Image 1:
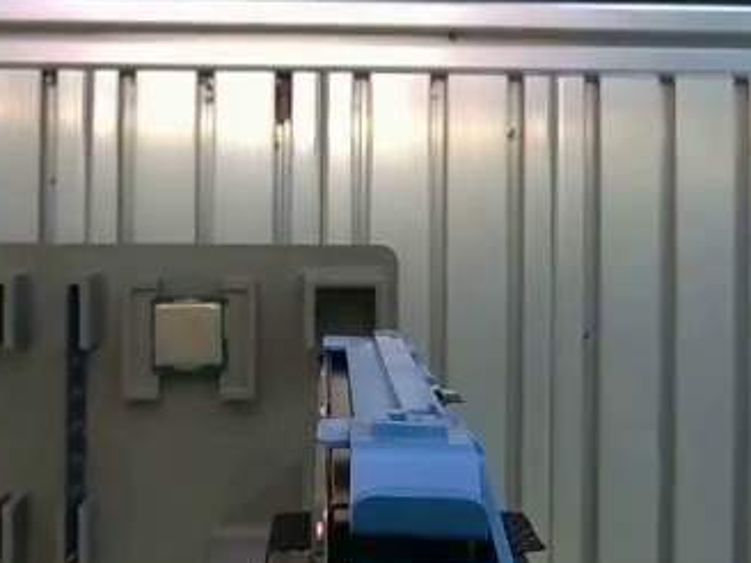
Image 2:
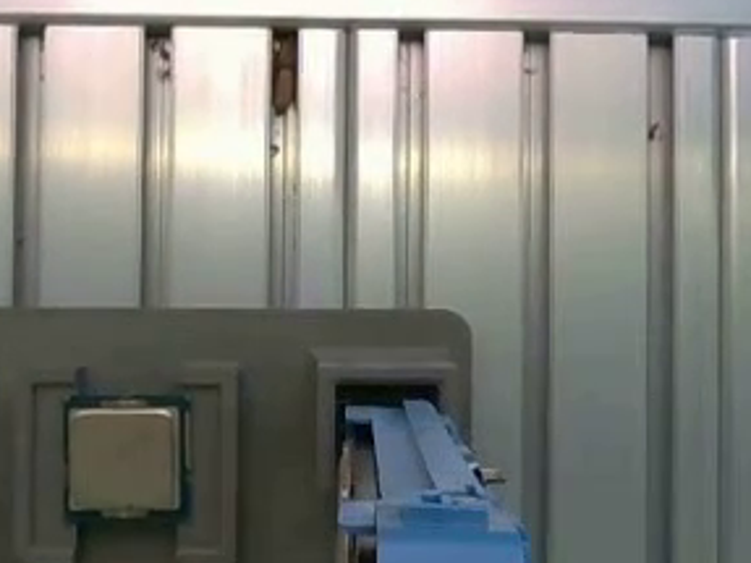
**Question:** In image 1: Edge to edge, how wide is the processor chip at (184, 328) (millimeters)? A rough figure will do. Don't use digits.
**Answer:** thirty-three millimetres

